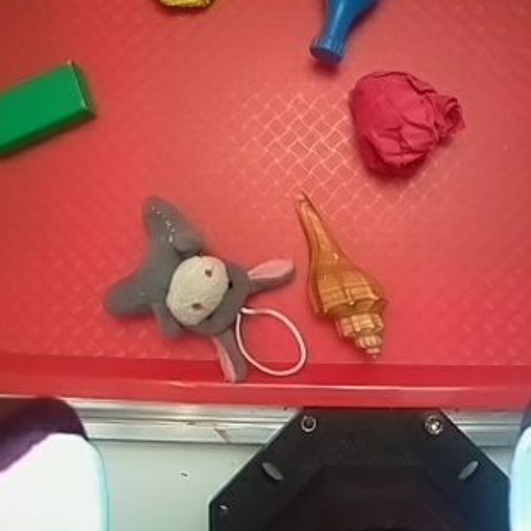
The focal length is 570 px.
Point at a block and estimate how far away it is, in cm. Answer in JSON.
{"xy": [31, 108], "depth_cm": 29.8}
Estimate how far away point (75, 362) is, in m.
0.29
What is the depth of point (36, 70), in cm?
31.4
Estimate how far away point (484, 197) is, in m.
0.30
